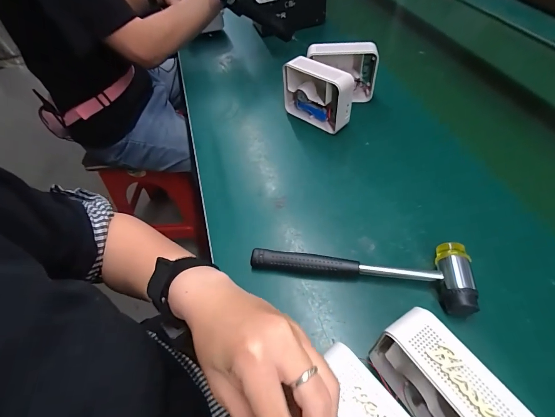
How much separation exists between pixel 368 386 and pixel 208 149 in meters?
0.436

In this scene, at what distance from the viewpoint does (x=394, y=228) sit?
41.4cm

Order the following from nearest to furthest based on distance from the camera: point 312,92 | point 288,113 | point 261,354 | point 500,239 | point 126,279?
point 261,354 → point 126,279 → point 500,239 → point 312,92 → point 288,113

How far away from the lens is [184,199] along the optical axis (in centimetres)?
106.5

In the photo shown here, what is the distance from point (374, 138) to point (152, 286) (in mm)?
438

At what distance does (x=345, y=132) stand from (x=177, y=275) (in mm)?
412

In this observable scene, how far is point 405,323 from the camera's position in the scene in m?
0.247

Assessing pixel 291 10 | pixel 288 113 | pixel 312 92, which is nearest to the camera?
pixel 312 92

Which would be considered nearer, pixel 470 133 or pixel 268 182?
pixel 268 182

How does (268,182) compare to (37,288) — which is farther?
(268,182)

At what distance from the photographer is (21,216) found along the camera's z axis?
21.0 centimetres

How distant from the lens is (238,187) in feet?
1.567

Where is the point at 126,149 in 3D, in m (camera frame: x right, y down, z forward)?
(-0.425, -0.166, 0.842)

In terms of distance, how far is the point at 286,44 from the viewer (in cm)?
72.1

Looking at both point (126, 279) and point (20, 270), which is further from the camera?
point (126, 279)

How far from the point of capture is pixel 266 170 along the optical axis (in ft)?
1.651

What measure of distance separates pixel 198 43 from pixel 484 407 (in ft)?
2.994

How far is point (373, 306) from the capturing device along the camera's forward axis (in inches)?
13.63

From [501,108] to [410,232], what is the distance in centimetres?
36.6

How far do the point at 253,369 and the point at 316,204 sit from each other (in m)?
0.311

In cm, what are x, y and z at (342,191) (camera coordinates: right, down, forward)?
(10.2, -2.6, 46.8)

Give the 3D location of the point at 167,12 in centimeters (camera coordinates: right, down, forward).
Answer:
(-24.6, -43.7, 66.9)

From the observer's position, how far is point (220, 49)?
78.8 cm
